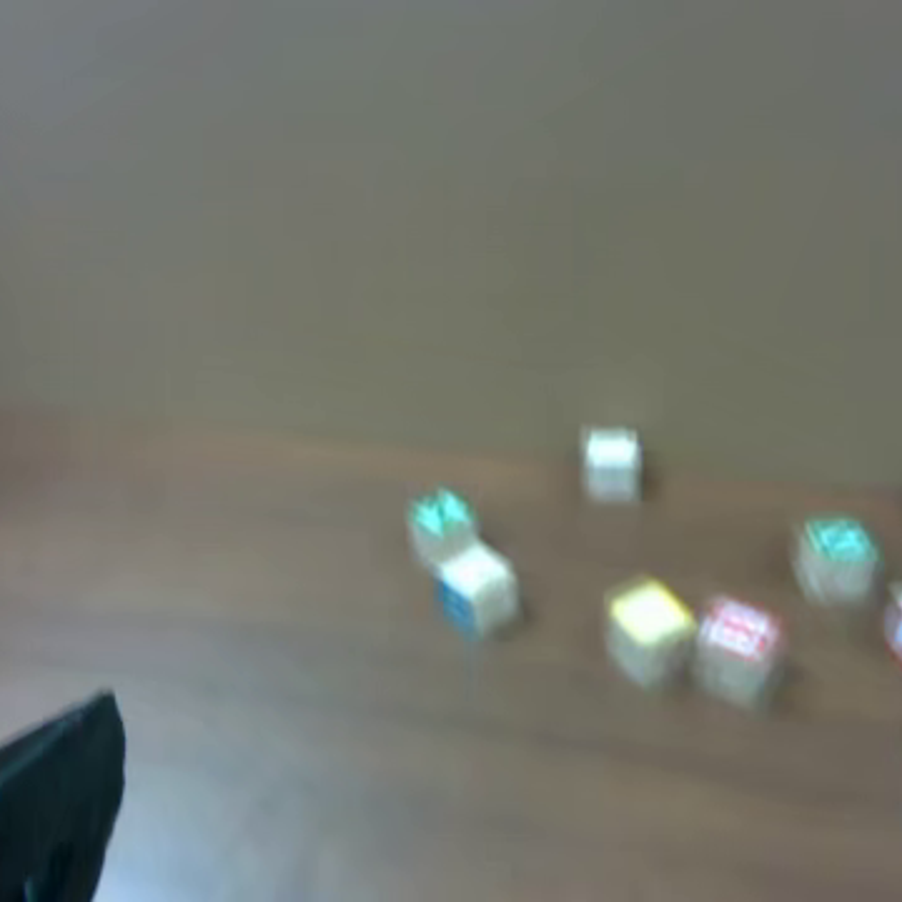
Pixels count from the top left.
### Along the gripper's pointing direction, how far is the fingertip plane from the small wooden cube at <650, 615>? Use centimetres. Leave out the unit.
25.6

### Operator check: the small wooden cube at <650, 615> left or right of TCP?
right

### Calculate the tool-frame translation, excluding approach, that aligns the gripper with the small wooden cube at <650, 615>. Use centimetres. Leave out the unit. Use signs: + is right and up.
[6.4, -16.7]

